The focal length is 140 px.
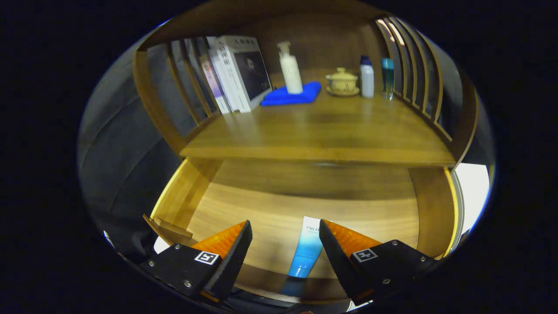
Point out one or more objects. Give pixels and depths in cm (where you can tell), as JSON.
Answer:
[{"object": "saucer", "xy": [343, 92], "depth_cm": 28.4}, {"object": "teal bottle", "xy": [387, 76]}, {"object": "countertop", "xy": [318, 131], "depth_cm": 21.3}, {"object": "blue-and-white tube", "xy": [307, 247], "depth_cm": 18.0}, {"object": "dark cap", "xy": [365, 60]}, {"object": "folded blue cloth", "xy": [291, 97], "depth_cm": 30.8}]

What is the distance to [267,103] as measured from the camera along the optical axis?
336 millimetres

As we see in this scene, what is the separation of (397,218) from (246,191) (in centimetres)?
30.8

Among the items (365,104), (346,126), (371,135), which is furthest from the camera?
(365,104)

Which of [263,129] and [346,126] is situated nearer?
[346,126]

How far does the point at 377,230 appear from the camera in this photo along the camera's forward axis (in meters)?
0.17

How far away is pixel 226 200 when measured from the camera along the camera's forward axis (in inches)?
11.15

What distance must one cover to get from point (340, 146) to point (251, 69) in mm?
330

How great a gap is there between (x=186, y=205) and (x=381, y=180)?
1.391 ft

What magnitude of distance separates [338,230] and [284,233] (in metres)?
0.13

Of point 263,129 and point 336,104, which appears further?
point 336,104

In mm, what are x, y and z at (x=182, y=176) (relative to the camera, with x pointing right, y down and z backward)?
(-224, 36, -261)

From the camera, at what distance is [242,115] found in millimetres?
331

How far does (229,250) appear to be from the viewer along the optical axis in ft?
0.27

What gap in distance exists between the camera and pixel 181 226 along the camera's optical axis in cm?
22.9

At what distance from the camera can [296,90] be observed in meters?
0.33

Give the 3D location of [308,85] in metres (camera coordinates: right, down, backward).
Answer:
(0.076, -0.264, -0.362)

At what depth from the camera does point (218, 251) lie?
0.08m
